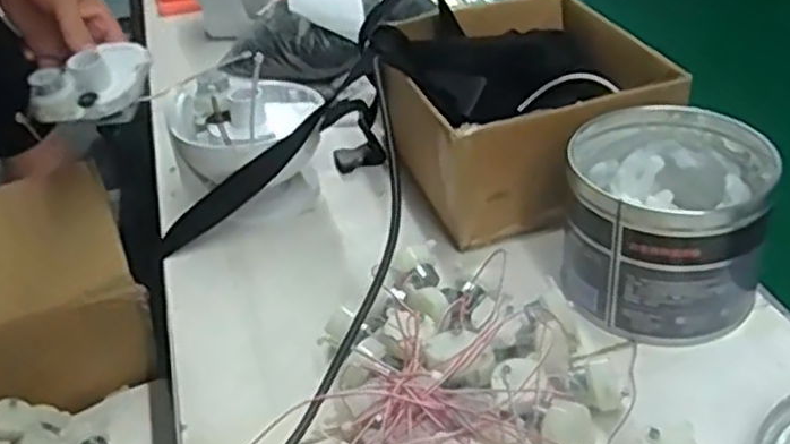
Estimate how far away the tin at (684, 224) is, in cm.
52.7
